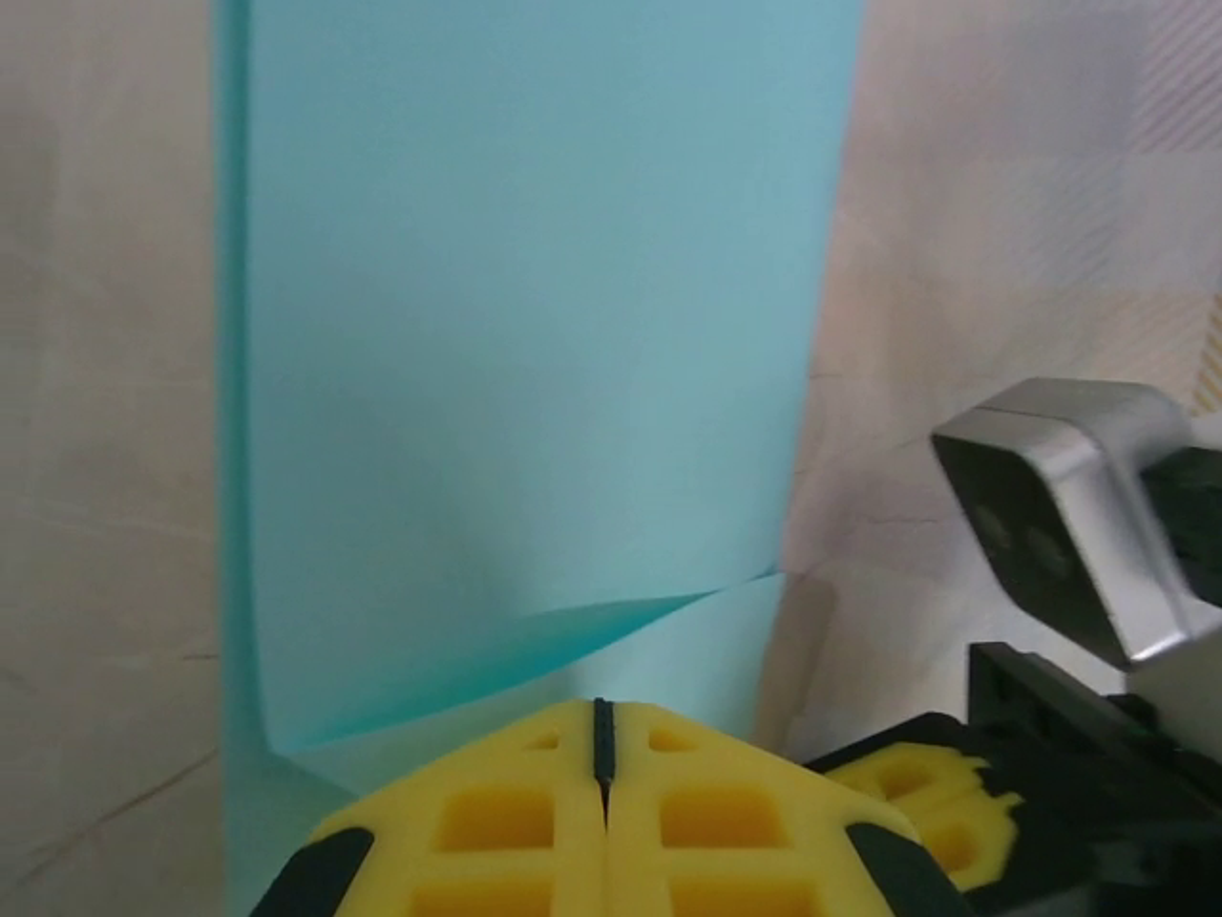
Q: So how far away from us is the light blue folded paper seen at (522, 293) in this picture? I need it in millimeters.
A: 88 mm
